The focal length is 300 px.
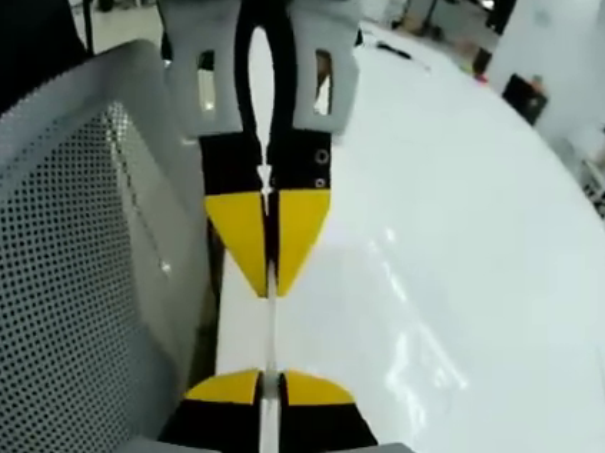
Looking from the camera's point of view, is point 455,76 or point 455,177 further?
point 455,76

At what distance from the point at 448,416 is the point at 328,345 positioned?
0.127 metres

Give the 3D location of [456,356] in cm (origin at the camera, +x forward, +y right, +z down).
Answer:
(23.4, 14.4, 11.7)

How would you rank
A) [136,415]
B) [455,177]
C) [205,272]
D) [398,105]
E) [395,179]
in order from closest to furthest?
[136,415], [205,272], [395,179], [455,177], [398,105]

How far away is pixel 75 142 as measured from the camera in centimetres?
12.6

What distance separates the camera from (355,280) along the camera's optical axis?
25.9 cm

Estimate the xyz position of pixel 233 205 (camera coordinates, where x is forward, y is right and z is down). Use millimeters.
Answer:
(118, -27, -8)

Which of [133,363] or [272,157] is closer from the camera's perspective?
[272,157]

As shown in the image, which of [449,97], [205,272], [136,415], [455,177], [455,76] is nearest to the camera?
[136,415]

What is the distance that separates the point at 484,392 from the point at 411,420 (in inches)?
3.58

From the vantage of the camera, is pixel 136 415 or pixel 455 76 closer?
pixel 136 415

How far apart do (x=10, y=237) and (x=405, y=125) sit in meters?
0.556

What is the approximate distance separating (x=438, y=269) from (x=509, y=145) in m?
0.645

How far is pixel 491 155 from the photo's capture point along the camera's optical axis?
0.568m

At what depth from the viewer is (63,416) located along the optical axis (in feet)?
0.318

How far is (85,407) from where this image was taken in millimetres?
113

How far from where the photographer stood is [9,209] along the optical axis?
3.37 inches

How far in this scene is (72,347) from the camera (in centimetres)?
11.6

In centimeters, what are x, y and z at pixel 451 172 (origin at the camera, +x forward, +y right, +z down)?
(44.3, 24.1, -8.6)

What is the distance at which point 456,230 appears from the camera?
349 millimetres

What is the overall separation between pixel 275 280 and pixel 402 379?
15.6 cm

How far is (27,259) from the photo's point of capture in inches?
3.78

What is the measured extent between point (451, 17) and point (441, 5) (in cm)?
31.6
